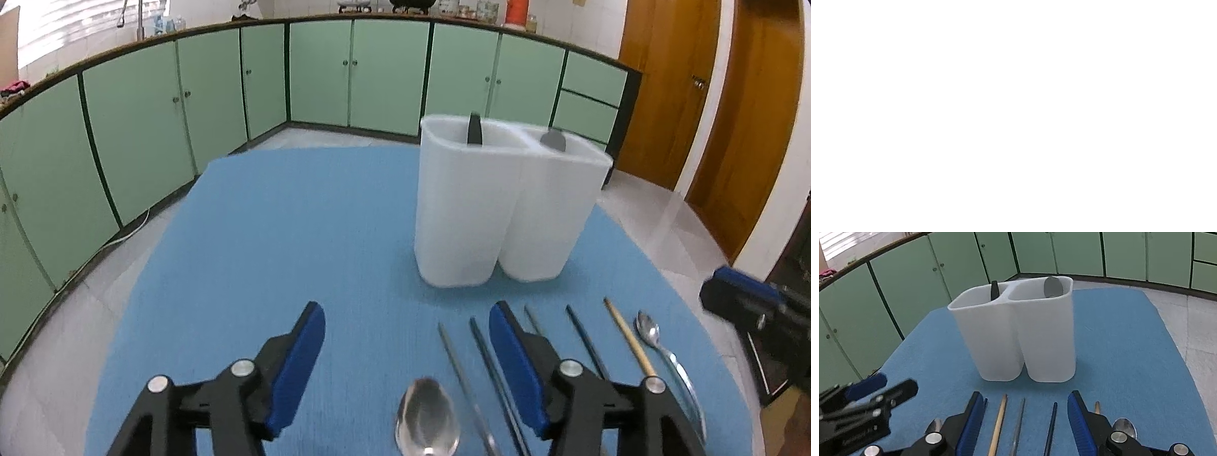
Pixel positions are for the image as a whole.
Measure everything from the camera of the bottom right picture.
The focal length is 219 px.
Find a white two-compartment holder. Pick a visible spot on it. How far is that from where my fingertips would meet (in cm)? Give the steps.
Where the fingertips would meet: at (1027, 401), depth ≈ 12.9 cm
White two-compartment holder: at (1022, 332), depth ≈ 24.4 cm
Forward = object depth - fingertip depth = 24.4 - 12.9 = 11.5 cm
Right of the fingertips ≈ -0.5 cm
Down from the fingertips ≈ -4.6 cm
Total distance = √(forward² + right² + down²) = √(11.5² + (-0.5)² + (-4.6)²) = 12.4 cm
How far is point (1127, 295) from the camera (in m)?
0.435
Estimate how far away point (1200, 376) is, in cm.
75.2
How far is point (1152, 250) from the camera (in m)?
1.294
